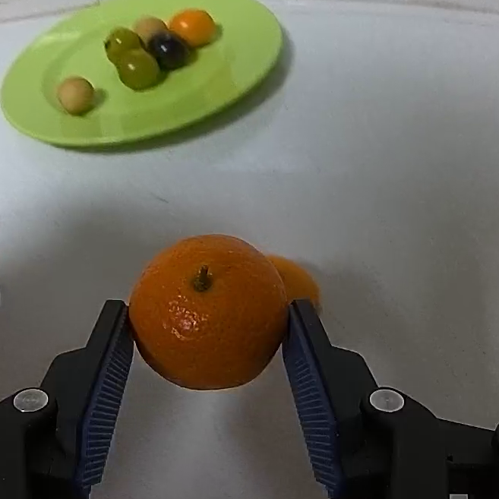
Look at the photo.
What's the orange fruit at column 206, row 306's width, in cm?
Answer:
approximately 3.7 centimetres
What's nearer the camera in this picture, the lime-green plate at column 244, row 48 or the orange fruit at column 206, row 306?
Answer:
the orange fruit
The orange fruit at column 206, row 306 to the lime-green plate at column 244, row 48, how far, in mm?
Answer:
approximately 264 millimetres
